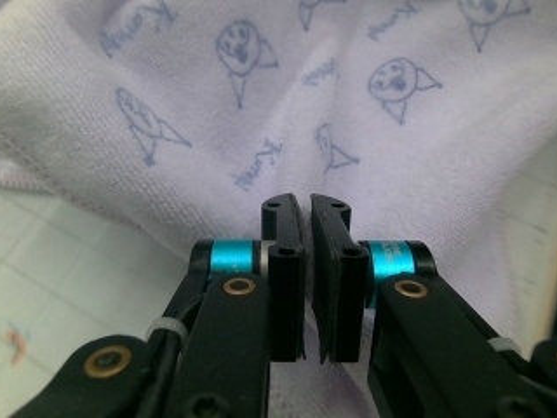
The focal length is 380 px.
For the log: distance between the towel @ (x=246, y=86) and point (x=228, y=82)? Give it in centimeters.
Approximately 0.7 centimeters.
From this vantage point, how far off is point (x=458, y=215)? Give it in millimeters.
It's 114 millimeters away.
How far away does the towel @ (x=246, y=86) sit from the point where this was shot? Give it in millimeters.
It's 148 millimeters away.
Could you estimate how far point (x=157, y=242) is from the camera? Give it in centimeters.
About 13.4 centimeters.
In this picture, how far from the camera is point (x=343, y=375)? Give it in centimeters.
Roughly 9.8 centimeters.
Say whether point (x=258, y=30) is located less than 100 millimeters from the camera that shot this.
nope
